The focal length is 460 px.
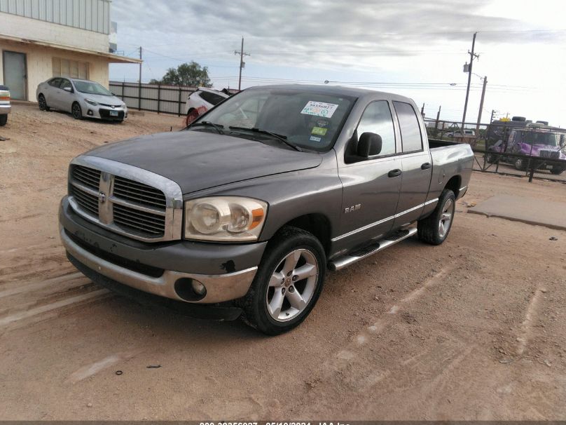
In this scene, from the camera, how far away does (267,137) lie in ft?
12.9

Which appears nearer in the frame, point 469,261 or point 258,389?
point 258,389

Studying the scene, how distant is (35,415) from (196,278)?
3.64ft

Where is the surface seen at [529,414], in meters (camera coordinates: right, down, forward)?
(1.51, 1.23, 2.82)

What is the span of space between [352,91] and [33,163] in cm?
734

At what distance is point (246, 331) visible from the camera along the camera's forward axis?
11.4ft

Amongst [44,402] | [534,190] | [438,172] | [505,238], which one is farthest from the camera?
[534,190]

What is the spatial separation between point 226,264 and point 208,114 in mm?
2388

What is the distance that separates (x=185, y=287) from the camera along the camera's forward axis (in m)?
2.91

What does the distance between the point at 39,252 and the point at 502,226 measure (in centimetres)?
687

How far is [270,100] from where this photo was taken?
442cm

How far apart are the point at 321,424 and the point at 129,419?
1057 millimetres

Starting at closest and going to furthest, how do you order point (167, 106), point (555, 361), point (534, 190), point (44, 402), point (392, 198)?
point (44, 402), point (555, 361), point (392, 198), point (534, 190), point (167, 106)

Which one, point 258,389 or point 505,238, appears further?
point 505,238

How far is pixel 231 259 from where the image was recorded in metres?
2.84

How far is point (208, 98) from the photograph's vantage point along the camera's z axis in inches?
703

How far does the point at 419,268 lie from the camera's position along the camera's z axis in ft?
17.4

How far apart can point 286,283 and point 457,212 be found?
20.4ft

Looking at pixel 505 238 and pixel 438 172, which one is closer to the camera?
pixel 438 172

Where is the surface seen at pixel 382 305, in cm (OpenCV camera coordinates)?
(91, 85, 420)

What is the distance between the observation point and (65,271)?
14.0ft

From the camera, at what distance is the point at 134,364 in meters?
2.96

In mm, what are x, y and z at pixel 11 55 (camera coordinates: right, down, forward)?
(-12539, -7233, 21007)
